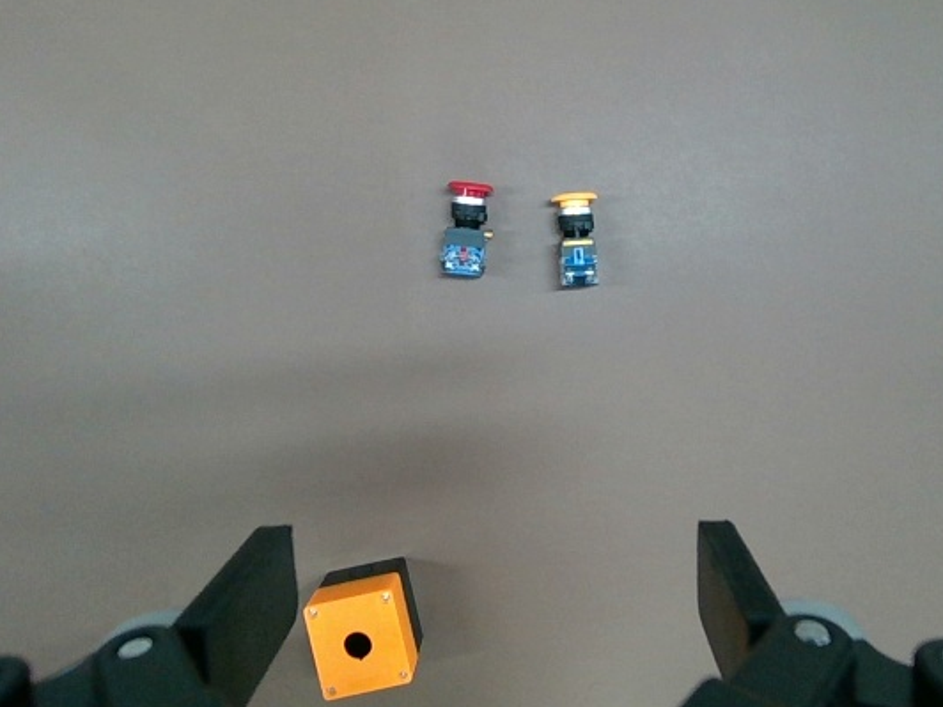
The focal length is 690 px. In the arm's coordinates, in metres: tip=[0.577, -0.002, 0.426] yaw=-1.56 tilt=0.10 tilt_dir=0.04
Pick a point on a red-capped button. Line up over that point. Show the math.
Red-capped button: pixel (465, 231)
Where the gripper would land: (526, 348)
Error right in the image ≈ -0.048 m
Error up in the image ≈ 0.101 m
Image right, in the arm's axes = (cos(yaw), sin(yaw)) = (cos(-1.56), sin(-1.56)) = (0.011, -1.000)
Image up, in the arm's axes = (-sin(yaw), cos(yaw)) = (1.000, 0.011)
Move = error right · image right + error up · image up = -0.048 · (0.011, -1.000) + 0.101 · (1.000, 0.011) = (0.100, 0.049) m
New position = tip + move = (0.577, -0.002) + (0.100, 0.049) = (0.677, 0.047) m
Distance to move = √(0.100² + 0.049²) = 0.111 m
Lined up to begin with (within 0.02 m)? 0.111 ≥ 0.02, so no
